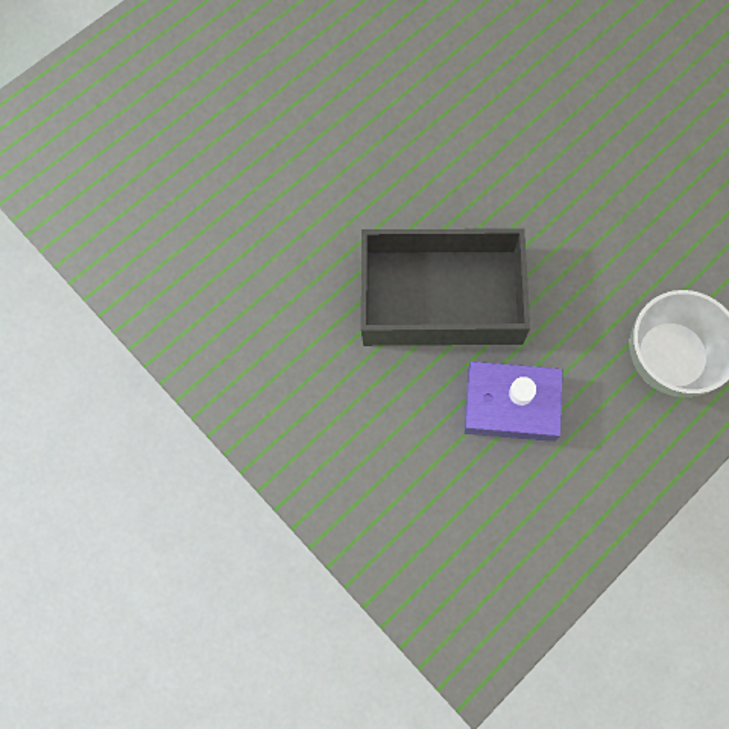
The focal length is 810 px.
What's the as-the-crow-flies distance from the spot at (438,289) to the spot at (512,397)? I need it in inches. 5.3 inches
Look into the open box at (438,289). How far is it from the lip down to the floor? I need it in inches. 1.6 inches
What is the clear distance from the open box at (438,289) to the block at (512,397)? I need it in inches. 0.9 inches
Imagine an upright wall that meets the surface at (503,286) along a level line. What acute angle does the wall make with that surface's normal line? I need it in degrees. 0°
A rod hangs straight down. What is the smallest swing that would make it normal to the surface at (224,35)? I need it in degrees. 0°
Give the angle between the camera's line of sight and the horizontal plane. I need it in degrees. 73°
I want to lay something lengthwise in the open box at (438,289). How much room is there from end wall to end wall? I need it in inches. 5.6 inches
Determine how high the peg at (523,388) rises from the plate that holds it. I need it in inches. 0.6 inches
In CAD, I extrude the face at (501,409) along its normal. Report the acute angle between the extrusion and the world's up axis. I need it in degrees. 0°
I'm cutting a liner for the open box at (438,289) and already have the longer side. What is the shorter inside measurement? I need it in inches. 3.5 inches
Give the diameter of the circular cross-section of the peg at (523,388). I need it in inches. 0.9 inches
